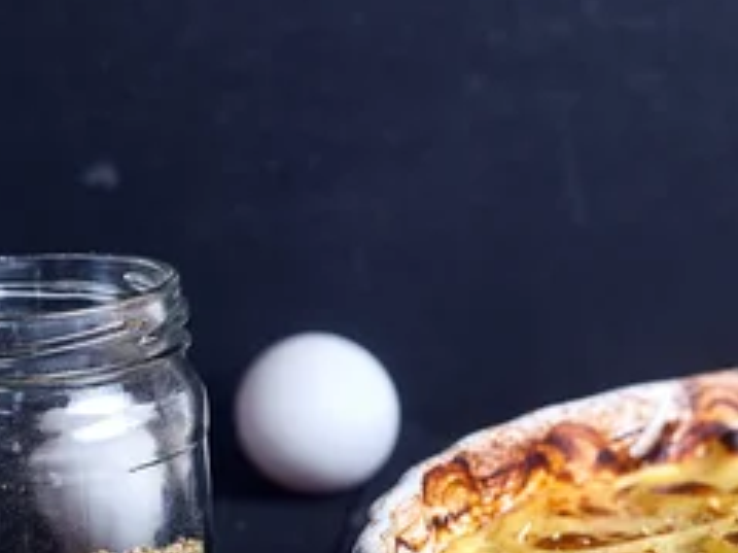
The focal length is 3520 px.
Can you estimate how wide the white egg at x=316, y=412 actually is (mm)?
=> Around 43 millimetres, I'd say.
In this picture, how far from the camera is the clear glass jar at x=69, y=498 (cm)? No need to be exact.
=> The camera is 72 centimetres from the clear glass jar at x=69, y=498.
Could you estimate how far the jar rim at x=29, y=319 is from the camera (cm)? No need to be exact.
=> About 71 centimetres from the camera.
